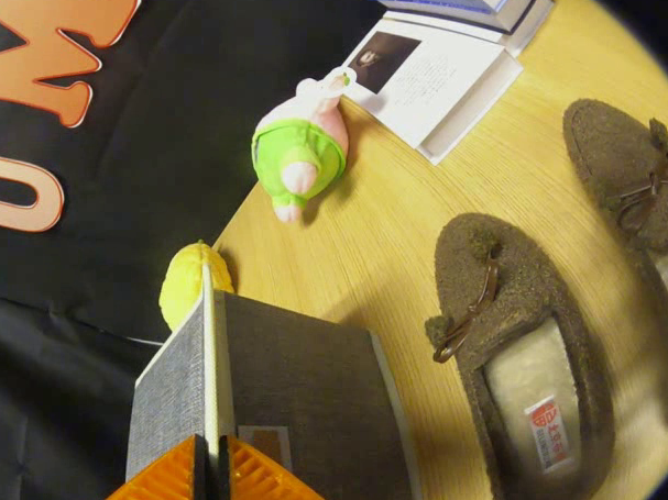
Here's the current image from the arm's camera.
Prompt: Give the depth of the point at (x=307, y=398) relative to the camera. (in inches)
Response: 8 inches

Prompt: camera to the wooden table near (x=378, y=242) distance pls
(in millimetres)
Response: 370 millimetres

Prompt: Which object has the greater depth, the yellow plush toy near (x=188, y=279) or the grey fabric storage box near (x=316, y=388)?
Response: the yellow plush toy

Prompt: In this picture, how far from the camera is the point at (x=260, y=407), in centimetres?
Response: 16 centimetres

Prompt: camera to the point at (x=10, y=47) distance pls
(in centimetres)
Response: 38 centimetres

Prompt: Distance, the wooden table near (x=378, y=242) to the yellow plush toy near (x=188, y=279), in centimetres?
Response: 32 centimetres

